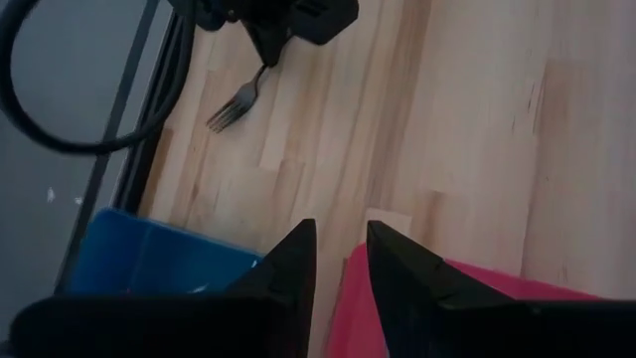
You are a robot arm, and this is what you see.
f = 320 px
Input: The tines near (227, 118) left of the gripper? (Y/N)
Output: Y.
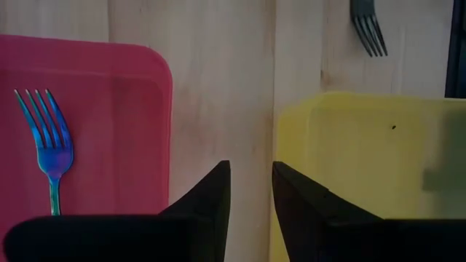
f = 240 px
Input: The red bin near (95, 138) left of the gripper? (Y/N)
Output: Y.
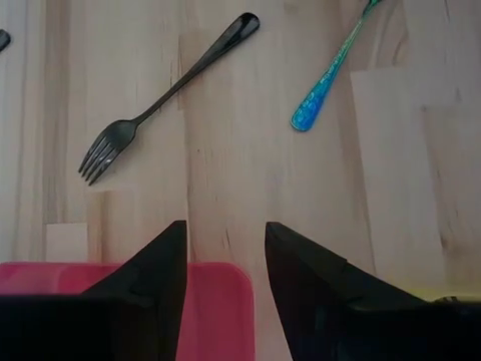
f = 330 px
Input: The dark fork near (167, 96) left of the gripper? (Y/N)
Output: Y.
